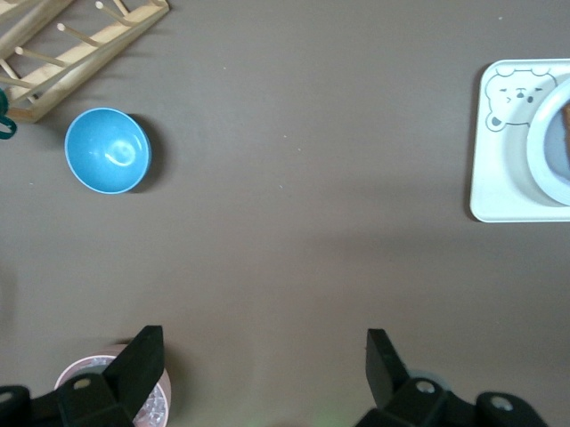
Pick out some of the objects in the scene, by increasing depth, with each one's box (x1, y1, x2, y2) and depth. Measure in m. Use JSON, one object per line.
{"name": "green mug", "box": [0, 89, 17, 140], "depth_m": 0.498}
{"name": "wooden dish rack", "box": [0, 0, 169, 123], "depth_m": 0.572}
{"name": "blue bowl", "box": [65, 108, 151, 194], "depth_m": 0.580}
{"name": "white plate", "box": [527, 80, 570, 205], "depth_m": 0.589}
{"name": "white tray", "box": [470, 59, 570, 222], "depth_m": 0.599}
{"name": "pink cup", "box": [54, 344, 171, 427], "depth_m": 0.658}

